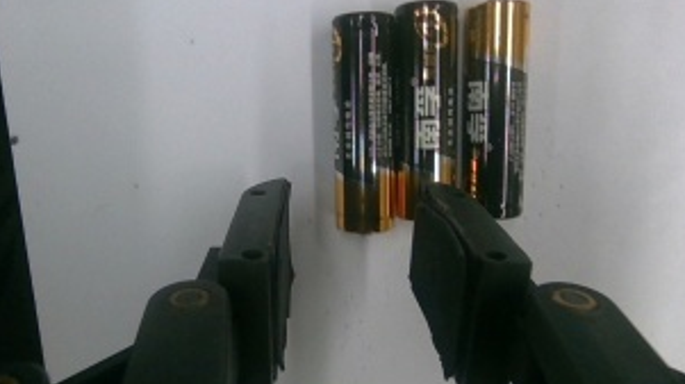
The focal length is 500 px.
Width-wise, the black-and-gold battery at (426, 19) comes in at 1.3 centimetres.
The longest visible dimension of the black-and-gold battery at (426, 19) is 3.9 centimetres.
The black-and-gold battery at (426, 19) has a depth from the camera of 10.6 centimetres.
